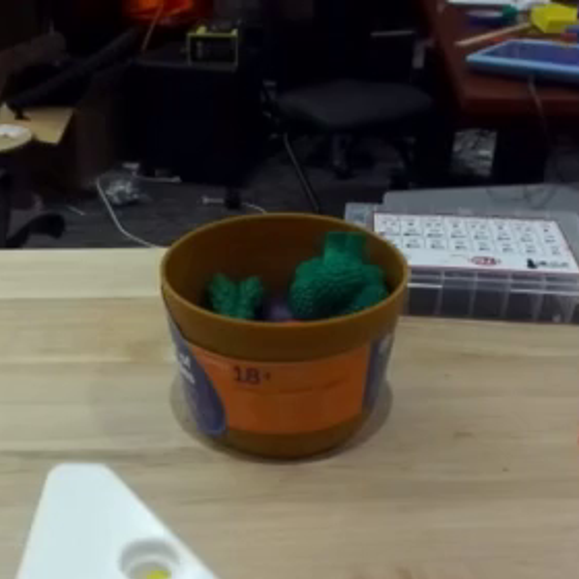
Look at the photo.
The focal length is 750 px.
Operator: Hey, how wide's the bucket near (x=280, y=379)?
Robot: 118 millimetres
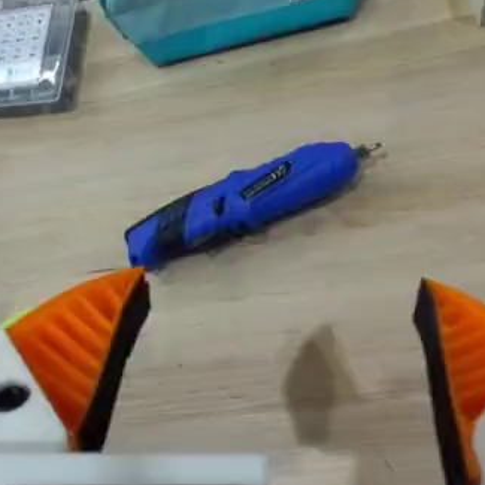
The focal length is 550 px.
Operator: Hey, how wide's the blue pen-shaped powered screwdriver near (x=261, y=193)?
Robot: 49 millimetres
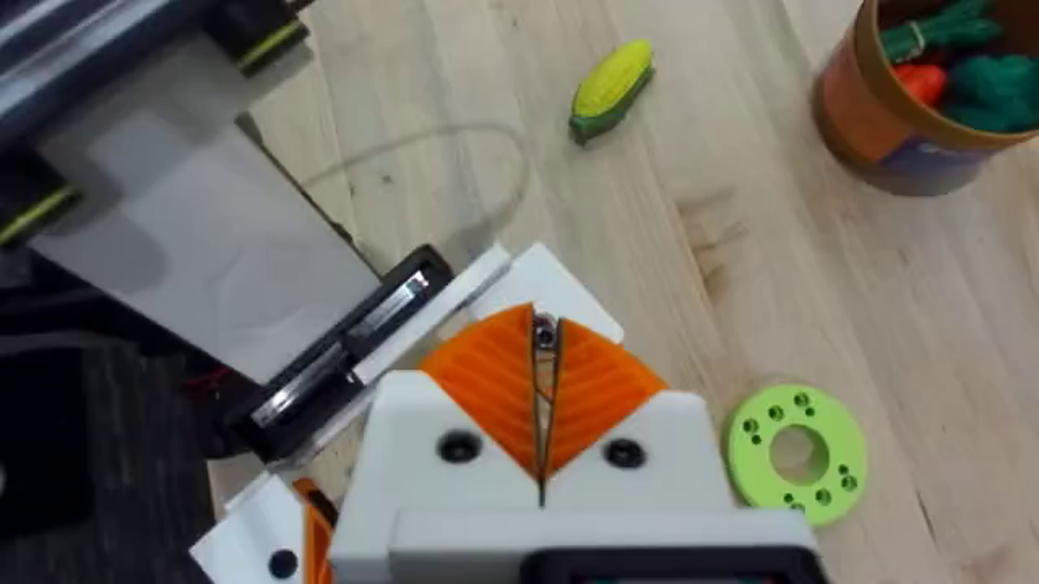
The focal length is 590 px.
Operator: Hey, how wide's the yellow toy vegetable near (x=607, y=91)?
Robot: 35 millimetres
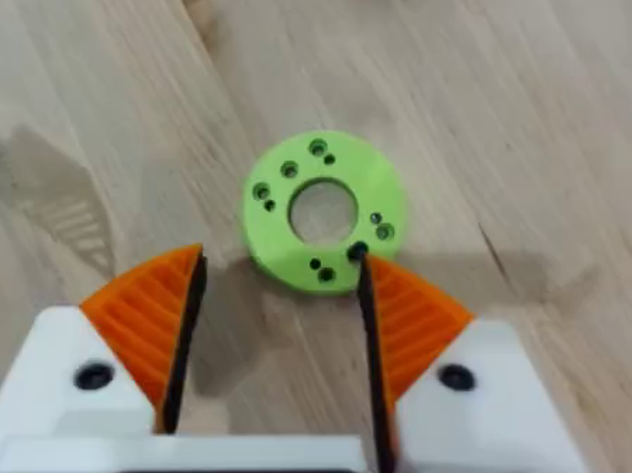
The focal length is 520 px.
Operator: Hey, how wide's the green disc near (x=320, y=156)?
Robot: 86 millimetres
